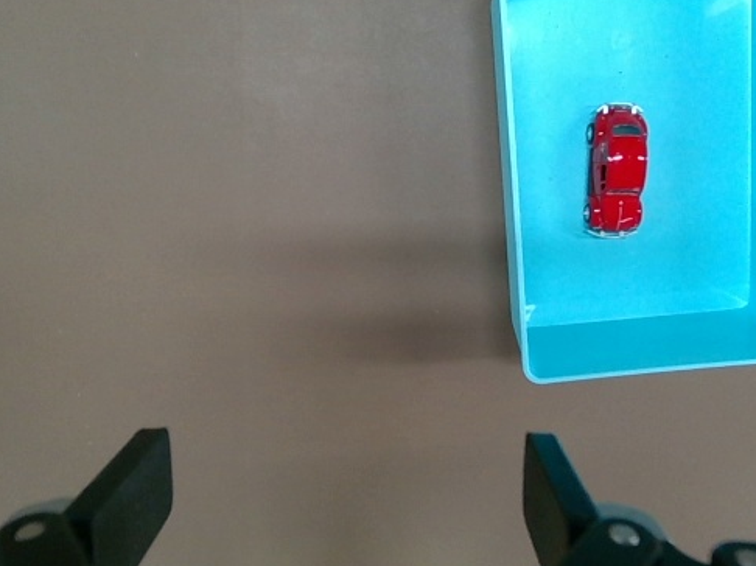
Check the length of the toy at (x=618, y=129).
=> 11.3 cm
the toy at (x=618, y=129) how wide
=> 4.5 cm
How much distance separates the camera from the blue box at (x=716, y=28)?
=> 51.1 cm
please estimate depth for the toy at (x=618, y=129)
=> 49.5 cm
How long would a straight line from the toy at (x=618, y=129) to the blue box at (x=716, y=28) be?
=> 12.9 cm
